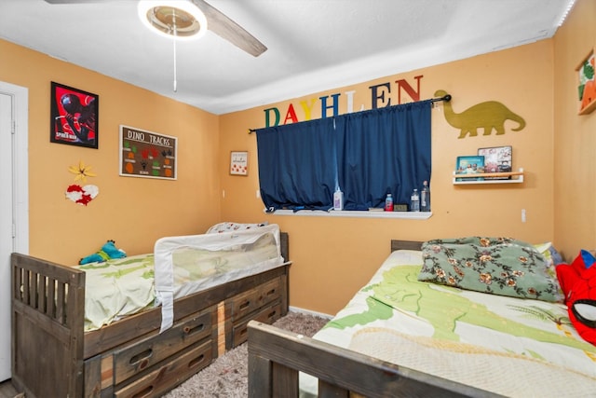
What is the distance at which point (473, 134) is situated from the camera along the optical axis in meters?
2.16

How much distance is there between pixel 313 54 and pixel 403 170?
128 centimetres

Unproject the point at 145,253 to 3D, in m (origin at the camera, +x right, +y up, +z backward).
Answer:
(-1.57, -0.57, -2.75)

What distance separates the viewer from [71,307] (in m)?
1.34

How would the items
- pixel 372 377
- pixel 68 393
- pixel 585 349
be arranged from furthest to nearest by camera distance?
1. pixel 68 393
2. pixel 585 349
3. pixel 372 377

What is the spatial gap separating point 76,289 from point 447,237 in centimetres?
254

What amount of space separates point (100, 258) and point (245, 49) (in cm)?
212

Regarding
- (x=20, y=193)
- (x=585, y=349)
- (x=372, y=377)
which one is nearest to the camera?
(x=372, y=377)

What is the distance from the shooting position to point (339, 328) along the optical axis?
1.08 m

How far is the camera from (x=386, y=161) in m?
2.50

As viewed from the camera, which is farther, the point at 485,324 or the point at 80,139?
the point at 80,139

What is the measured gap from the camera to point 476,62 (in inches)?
85.6

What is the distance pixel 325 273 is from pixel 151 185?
6.83 ft

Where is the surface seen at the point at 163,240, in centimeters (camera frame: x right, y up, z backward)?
(-88, -27, -174)

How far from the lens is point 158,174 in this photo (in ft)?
9.55

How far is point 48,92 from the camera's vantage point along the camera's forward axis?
84.2 inches

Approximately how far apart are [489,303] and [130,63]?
313 centimetres

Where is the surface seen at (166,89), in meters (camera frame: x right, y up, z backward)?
(-1.41, 1.17, -2.84)

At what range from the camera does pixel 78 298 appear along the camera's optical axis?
1.31 meters

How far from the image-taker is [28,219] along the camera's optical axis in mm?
2020

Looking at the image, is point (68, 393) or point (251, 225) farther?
point (251, 225)

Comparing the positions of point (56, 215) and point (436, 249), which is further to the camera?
point (56, 215)

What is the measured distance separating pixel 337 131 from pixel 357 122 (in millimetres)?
216
